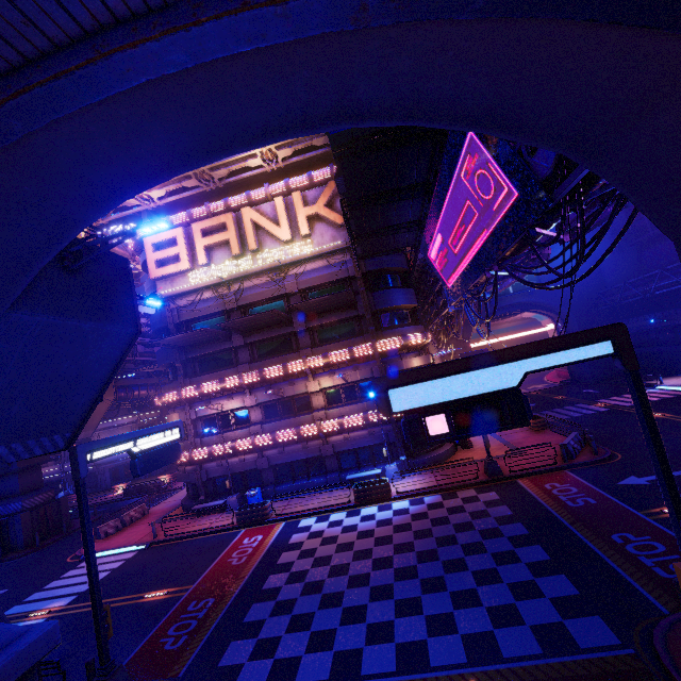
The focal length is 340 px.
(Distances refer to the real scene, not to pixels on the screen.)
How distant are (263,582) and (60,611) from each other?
33.9 feet

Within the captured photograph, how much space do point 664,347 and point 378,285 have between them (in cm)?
3228

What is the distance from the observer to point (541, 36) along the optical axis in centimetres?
402

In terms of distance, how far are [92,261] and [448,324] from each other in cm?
2714

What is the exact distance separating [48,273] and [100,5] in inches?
321

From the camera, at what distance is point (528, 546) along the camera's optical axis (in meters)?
12.7

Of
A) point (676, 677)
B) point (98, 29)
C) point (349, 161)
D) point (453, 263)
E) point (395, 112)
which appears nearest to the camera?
point (98, 29)

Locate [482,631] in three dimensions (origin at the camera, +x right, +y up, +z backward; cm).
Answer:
(391, -801, -937)

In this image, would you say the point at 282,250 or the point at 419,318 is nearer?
the point at 282,250

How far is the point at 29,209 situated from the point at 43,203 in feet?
0.74

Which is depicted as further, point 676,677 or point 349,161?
point 349,161

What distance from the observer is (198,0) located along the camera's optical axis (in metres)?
3.35

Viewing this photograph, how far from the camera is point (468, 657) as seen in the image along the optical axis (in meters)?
8.69

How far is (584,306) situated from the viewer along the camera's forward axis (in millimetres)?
43125

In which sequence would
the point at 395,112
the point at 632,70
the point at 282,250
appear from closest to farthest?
the point at 632,70 < the point at 395,112 < the point at 282,250

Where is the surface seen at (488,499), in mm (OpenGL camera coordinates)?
(7513, -8052, -17234)

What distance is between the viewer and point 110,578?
1831 centimetres

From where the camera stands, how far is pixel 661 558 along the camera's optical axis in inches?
415

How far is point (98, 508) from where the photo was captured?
36.6 meters

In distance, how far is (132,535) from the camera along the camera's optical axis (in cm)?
2398

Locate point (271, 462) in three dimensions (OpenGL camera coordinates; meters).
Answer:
(-5.11, -9.06, -25.33)

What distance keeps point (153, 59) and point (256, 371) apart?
74.2 ft

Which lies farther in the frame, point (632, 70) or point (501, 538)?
point (501, 538)
